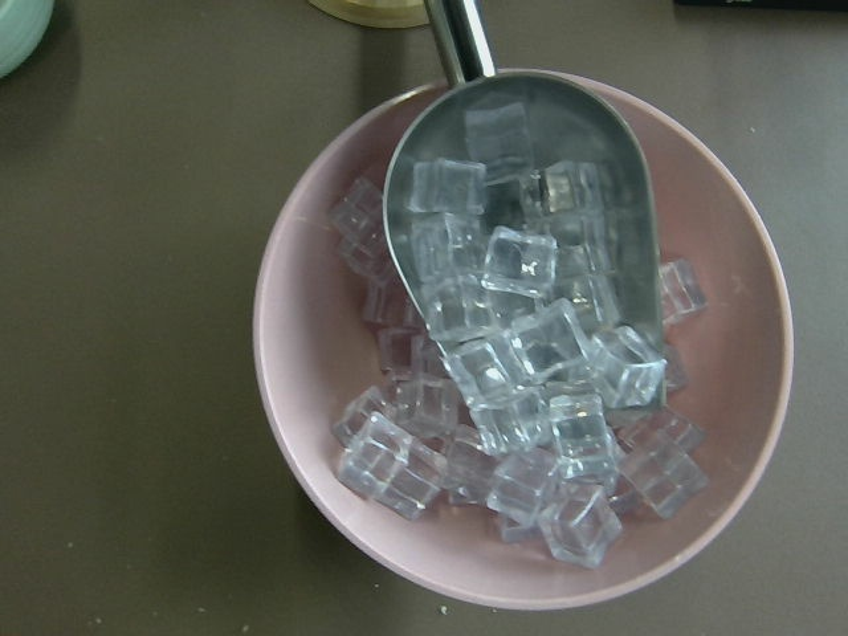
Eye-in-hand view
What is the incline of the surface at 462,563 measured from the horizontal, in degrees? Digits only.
79
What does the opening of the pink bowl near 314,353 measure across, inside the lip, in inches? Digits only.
8
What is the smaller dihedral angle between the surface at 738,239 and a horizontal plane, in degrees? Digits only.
81
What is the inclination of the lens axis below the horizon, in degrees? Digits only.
82
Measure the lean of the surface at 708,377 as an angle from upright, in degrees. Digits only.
15
